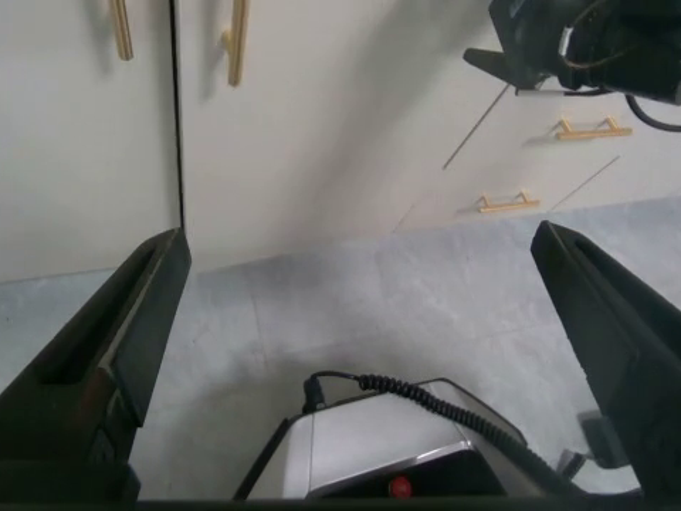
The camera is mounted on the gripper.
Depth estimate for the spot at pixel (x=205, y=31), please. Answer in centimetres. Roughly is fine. Looks like 37 cm.
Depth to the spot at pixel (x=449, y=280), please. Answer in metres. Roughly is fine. Somewhere near 1.04 m.
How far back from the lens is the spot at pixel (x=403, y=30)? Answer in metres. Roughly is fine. It's 0.42 m away.
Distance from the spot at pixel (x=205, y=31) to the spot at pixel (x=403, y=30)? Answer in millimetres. 176 mm
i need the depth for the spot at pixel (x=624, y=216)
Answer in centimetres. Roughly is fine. 131 cm from the camera.
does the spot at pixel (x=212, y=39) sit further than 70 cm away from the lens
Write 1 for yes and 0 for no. 0
